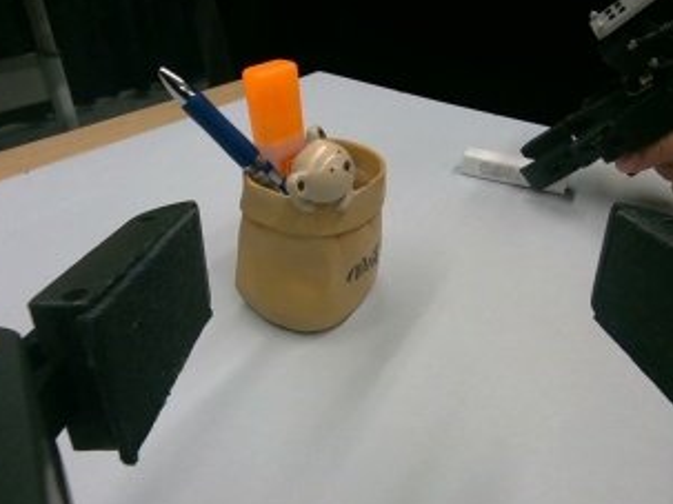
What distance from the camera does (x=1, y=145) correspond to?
1.88 m

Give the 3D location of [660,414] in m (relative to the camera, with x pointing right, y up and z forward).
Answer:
(0.155, -0.078, 0.220)

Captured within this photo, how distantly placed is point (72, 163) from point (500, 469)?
39.0cm

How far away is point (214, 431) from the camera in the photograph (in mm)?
209

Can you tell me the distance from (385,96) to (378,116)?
2.84 inches

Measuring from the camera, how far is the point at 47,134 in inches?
78.01

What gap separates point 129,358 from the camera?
0.07 metres

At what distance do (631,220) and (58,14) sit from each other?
247.4cm

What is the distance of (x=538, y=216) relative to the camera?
368 millimetres

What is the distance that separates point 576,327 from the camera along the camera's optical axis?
267 mm

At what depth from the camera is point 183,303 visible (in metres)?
0.09

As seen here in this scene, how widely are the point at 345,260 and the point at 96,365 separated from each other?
0.17 meters

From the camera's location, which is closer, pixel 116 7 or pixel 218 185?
pixel 218 185

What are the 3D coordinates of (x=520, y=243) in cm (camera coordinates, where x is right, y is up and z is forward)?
(13.2, 0.6, 33.6)

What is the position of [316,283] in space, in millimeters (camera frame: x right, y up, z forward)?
(-9, -15, 238)

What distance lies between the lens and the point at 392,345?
0.25 m

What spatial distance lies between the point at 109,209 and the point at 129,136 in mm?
175

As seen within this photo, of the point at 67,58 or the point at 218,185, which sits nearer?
the point at 218,185

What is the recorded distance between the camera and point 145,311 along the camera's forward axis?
0.08 m

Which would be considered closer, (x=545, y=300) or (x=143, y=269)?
(x=143, y=269)

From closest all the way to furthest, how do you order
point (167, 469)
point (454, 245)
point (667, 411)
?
1. point (167, 469)
2. point (667, 411)
3. point (454, 245)

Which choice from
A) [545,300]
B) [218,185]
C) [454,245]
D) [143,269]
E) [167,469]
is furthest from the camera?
[218,185]

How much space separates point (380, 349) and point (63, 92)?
1766 millimetres
